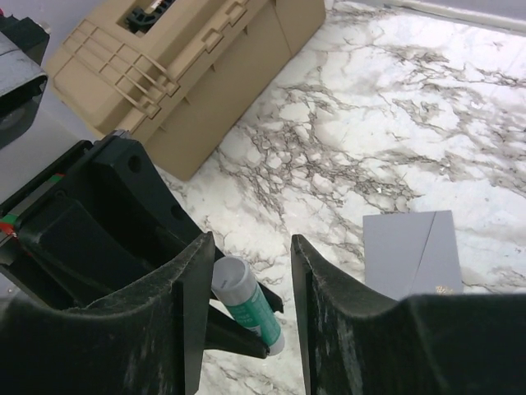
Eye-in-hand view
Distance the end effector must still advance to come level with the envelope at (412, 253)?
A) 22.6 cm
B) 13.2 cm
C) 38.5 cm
B
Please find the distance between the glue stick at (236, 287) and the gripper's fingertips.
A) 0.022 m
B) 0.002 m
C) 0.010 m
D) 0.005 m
A
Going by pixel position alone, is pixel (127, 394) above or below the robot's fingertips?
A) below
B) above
A
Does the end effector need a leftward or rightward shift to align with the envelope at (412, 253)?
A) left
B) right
B
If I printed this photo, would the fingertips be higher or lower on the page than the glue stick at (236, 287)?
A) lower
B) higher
B
